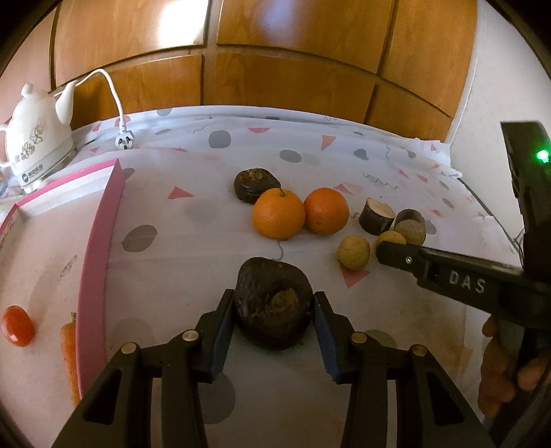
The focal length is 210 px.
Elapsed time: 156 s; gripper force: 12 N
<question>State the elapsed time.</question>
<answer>The elapsed time is 156 s.</answer>
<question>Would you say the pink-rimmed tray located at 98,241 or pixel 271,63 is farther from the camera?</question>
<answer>pixel 271,63</answer>
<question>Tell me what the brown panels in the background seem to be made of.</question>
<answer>They seem to be made of wood.</answer>
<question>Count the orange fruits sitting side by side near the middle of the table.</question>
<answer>There are two orange fruits side by side.</answer>
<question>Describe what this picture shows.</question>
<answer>A black gripper reaches over a patterned tabletop scattered with fruit-like objects, with a pink-edged white tray and a white teapot-shaped object on the left and wooden panels behind.</answer>
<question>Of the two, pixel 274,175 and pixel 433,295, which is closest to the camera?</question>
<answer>pixel 433,295</answer>
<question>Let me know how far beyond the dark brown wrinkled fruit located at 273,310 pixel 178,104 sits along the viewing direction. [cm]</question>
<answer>about 23.4 centimetres</answer>
